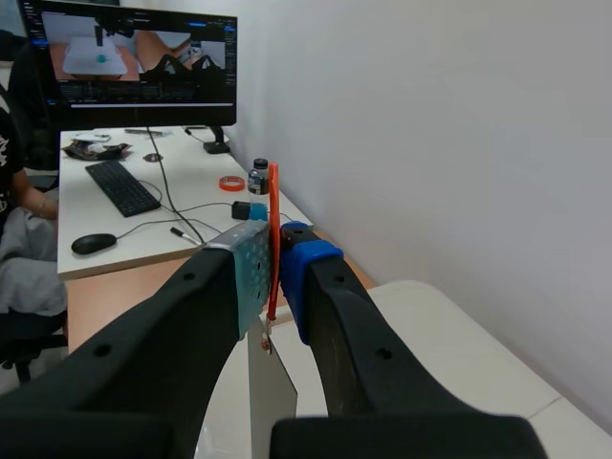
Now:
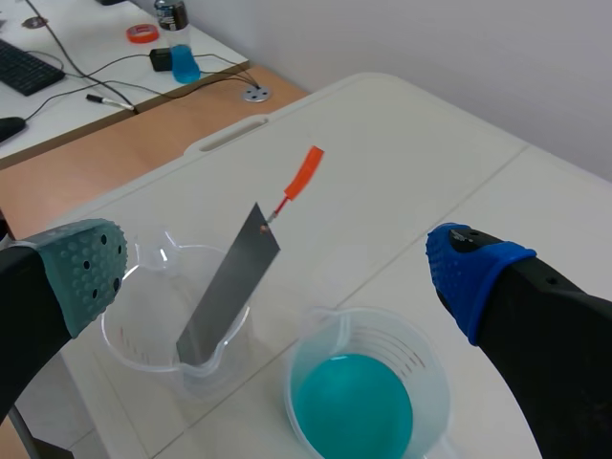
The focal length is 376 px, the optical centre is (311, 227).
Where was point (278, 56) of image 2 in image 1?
[339, 229]
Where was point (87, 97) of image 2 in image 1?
[171, 229]
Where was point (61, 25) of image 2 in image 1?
[172, 163]
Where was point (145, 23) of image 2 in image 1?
[236, 175]
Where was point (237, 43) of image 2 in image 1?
[306, 206]
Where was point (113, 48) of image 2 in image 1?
[204, 191]
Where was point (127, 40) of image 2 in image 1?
[218, 186]
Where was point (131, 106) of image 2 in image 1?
[203, 245]
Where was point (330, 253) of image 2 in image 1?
out of view
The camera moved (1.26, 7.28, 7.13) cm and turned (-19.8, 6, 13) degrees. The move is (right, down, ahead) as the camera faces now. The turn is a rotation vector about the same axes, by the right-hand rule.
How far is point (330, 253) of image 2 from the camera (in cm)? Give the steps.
Match in image 1: out of view, so can't triangulate
Depth ≈ 37.3 cm
